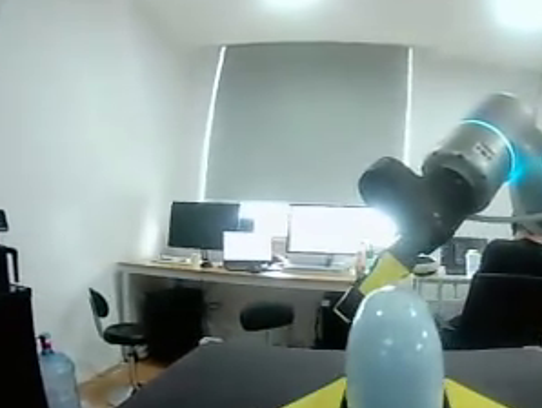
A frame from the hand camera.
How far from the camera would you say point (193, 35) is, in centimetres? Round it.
Approx. 286 centimetres
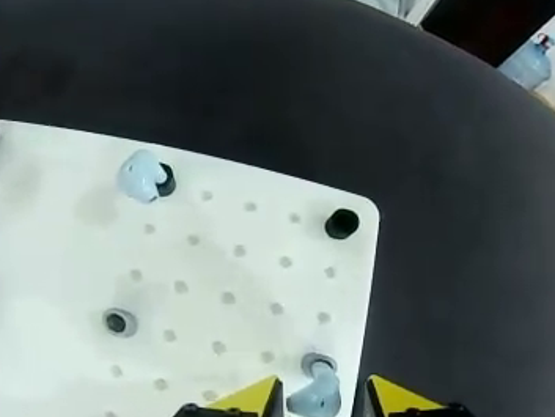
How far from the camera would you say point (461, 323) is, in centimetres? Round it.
Approx. 15 centimetres
